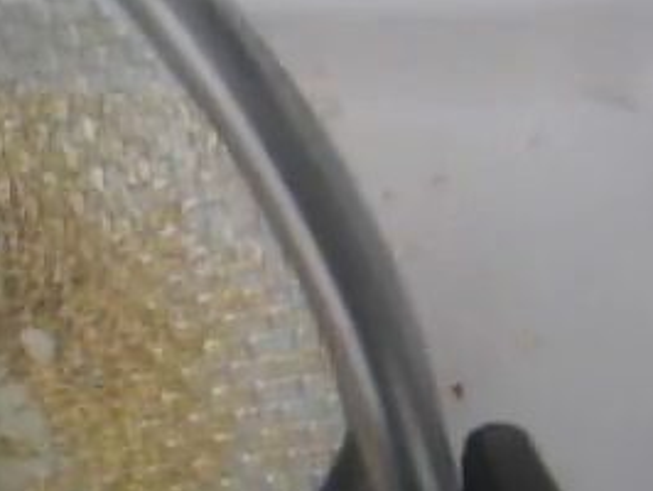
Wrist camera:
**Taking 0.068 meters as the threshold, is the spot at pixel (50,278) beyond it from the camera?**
Yes.

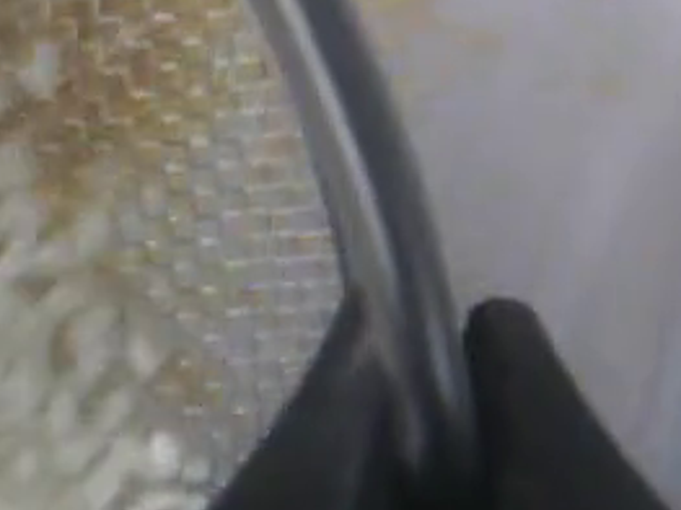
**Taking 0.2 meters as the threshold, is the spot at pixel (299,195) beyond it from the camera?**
No.

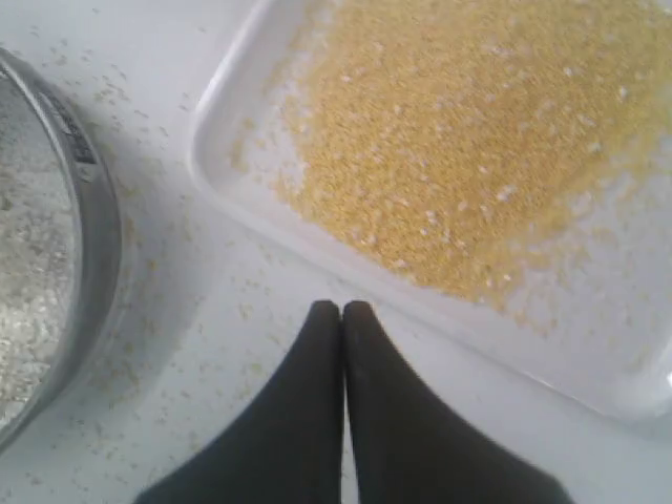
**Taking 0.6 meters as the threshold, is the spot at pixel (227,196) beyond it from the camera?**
No.

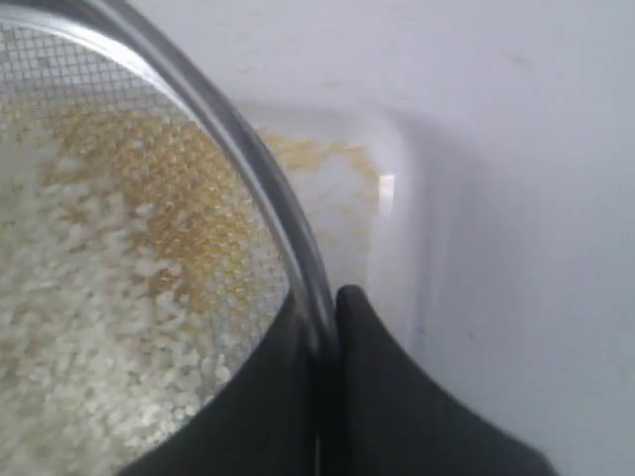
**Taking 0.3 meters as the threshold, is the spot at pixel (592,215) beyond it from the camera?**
No.

